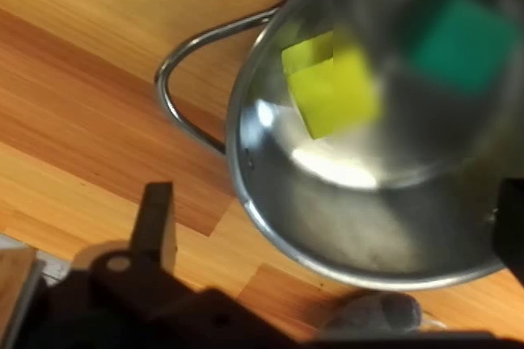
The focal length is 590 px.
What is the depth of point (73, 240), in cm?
30.2
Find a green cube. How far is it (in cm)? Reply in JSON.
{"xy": [468, 42], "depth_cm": 22.6}
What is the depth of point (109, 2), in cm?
24.5
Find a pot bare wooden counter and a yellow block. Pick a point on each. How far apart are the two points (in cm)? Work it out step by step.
Pot bare wooden counter: at (7, 25), depth ≈ 25.1 cm
Yellow block: at (340, 90), depth ≈ 22.3 cm
Offset across the image ≈ 13.9 cm
Depth offset = 25.1 − 22.3 = 2.8 cm
Straight-line distance = √(offset across the image² + depth offset²) = √(13.9² + 2.8²) = 14.2 cm
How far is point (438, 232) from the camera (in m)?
0.226
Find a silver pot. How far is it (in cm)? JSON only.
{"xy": [388, 235], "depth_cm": 22.8}
